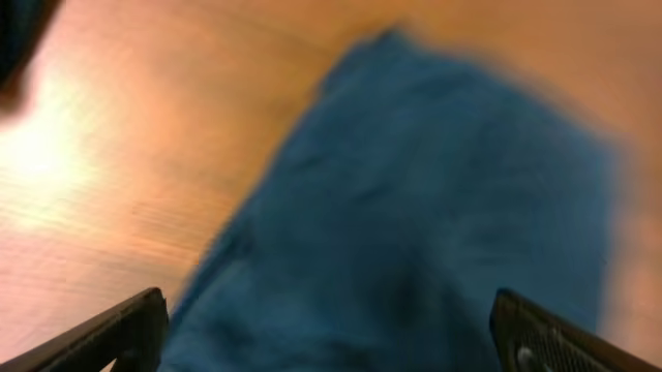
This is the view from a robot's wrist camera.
Pixel (516, 352) is less than 6 centimeters from camera, true? Answer: No
How far is pixel (576, 275) from pixel (103, 145)? Reply in plain English. Answer: approx 35.3 centimeters
Camera-to-pixel (530, 188) range? Reply in plain English. Answer: 26.8 centimeters, roughly.
Depth estimate for pixel (103, 145), please. Reply in plain English. Answer: Estimated at 17.2 centimeters.
How far back from the lens is pixel (576, 275)? Reply in plain English. Answer: That's 27.7 centimeters.
